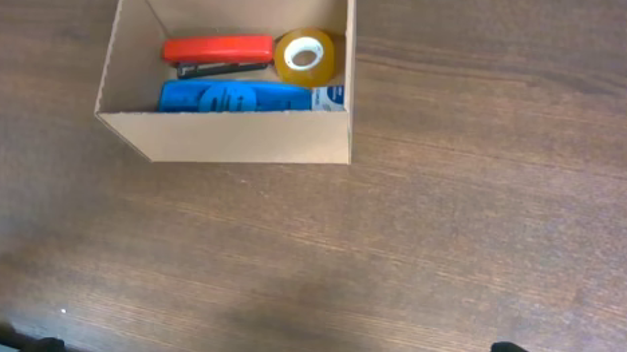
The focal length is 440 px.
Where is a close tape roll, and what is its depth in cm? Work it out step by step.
Position in the image: (304, 72)
Edges: (275, 58), (334, 58)
Apparent span = 334 − 275 = 59 px
Actual span ≈ 5.5 cm
Distance from the camera = focal length × actual span ÷ apparent span = 440 × 5.5 ÷ 59 = 41.0 cm
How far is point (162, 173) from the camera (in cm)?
42.0
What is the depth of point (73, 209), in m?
0.42
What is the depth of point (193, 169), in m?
0.42
